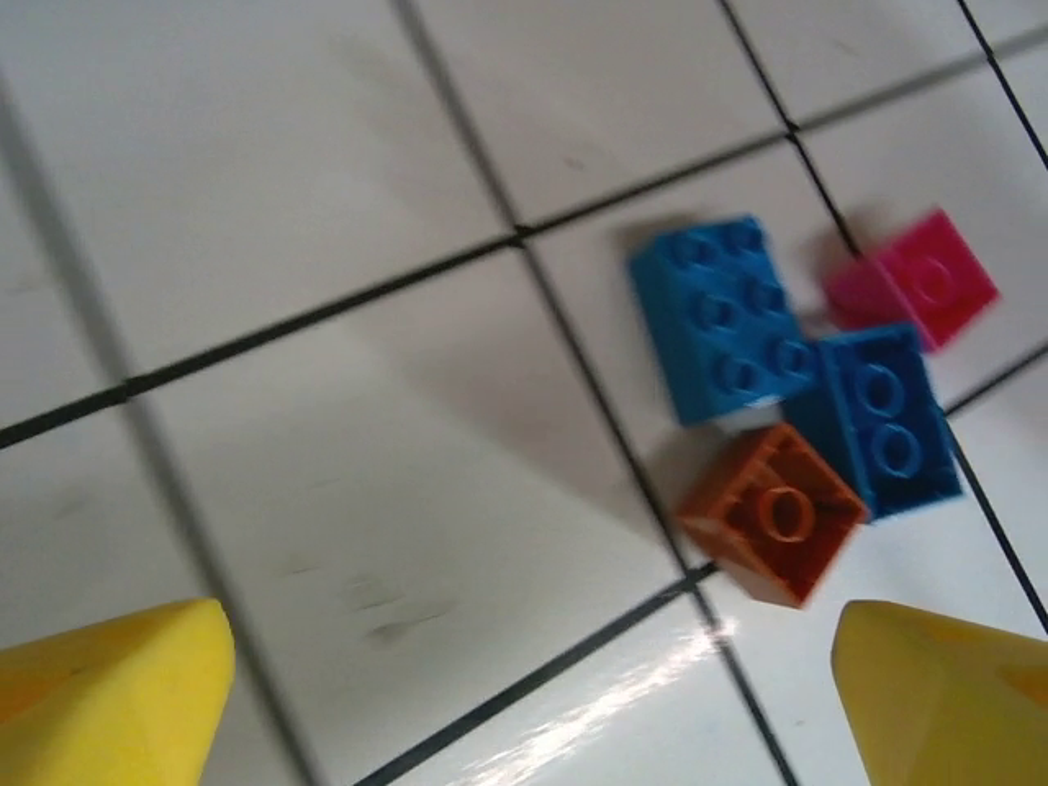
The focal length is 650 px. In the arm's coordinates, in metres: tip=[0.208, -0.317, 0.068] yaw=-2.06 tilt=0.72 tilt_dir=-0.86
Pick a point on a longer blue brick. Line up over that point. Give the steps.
Longer blue brick: at (721, 315)
Spot straight below the gripper: (450, 594)
Error right in the image ≈ 0.063 m
Error up in the image ≈ 0.067 m
Image right, in the arm's axes = (cos(yaw), sin(yaw)) = (cos(-2.06), sin(-2.06)) = (-0.470, -0.883)
Image up, in the arm's axes = (-sin(yaw), cos(yaw)) = (0.883, -0.470)
Move = error right * image right + error up * image up = 0.063 * (-0.470, -0.883) + 0.067 * (0.883, -0.470) = (0.030, -0.087) m
Goal = tip + move = (0.208, -0.317) + (0.030, -0.087) = (0.238, -0.404) m
Distance to move = sqrt(0.030^2 + (-0.087)^2) = 0.092 m
Lined up already (within 0.02 m)? 0.092 >= 0.02, so no
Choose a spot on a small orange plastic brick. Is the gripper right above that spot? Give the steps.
Small orange plastic brick: at (773, 513)
Spot straight below the gripper: (450, 594)
Error right in the image ≈ 0.077 m
Error up in the image ≈ 0.019 m
Image right, in the arm's axes = (cos(yaw), sin(yaw)) = (cos(-2.06), sin(-2.06)) = (-0.470, -0.883)
Image up, in the arm's axes = (-sin(yaw), cos(yaw)) = (0.883, -0.470)
Move = error right * image right + error up * image up = 0.077 * (-0.470, -0.883) + 0.019 * (0.883, -0.470) = (-0.019, -0.077) m
Goal = tip + move = (0.208, -0.317) + (-0.019, -0.077) = (0.189, -0.394) m
Distance to move = sqrt((-0.019)^2 + (-0.077)^2) = 0.079 m
Lined up (within 0.02 m)? 0.079 >= 0.02, so no
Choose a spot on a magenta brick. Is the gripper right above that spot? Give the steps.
Magenta brick: at (917, 282)
Spot straight below the gripper: (450, 594)
Error right in the image ≈ 0.127 m
Error up in the image ≈ 0.082 m
Image right, in the arm's axes = (cos(yaw), sin(yaw)) = (cos(-2.06), sin(-2.06)) = (-0.470, -0.883)
Image up, in the arm's axes = (-sin(yaw), cos(yaw)) = (0.883, -0.470)
Move = error right * image right + error up * image up = 0.127 * (-0.470, -0.883) + 0.082 * (0.883, -0.470) = (0.013, -0.151) m
Goal = tip + move = (0.208, -0.317) + (0.013, -0.151) = (0.221, -0.468) m
Distance to move = sqrt(0.013^2 + (-0.151)^2) = 0.152 m
Lined up (within 0.02 m)? 0.152 >= 0.02, so no
